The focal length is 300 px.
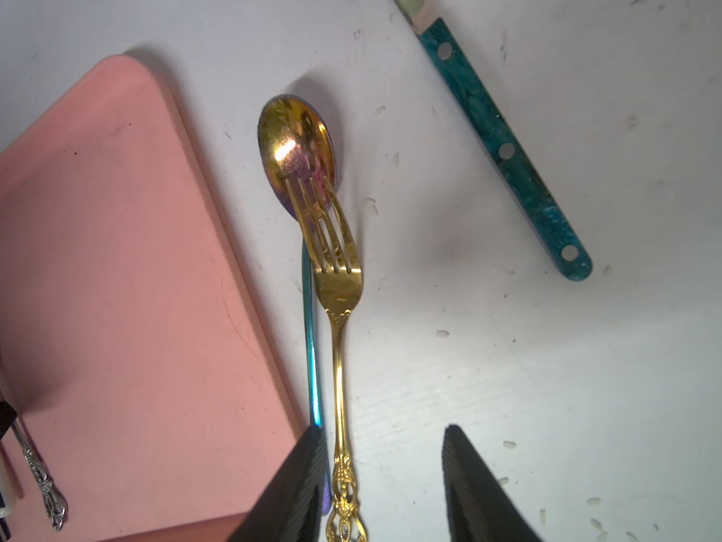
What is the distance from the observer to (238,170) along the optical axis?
17.4 centimetres

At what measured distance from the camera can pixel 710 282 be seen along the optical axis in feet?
0.355

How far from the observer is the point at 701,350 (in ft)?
0.366

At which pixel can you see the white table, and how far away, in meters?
(557, 376), 0.131 meters

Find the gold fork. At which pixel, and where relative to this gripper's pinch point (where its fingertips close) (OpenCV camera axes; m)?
(339, 291), offset (-0.018, -0.040, 0.063)

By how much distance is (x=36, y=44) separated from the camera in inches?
8.51

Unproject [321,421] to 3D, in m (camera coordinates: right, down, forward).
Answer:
(-0.021, 0.078, 0.172)

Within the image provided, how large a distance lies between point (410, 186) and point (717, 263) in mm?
124

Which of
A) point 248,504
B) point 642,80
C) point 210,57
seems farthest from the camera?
point 248,504

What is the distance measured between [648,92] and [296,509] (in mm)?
173

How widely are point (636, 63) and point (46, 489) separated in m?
0.460

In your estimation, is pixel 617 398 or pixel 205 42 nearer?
pixel 617 398

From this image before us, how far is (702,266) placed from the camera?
10.9 cm

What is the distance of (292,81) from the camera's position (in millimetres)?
157

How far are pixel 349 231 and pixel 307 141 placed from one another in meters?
0.042

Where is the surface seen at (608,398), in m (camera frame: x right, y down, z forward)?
(0.108, 0.052, 0.125)

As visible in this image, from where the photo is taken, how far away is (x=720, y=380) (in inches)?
4.36

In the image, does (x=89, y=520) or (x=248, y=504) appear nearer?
(x=248, y=504)

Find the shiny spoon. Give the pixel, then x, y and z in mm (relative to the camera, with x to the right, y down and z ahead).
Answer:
(295, 140), at (-29, -55, 139)

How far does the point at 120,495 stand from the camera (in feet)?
0.787
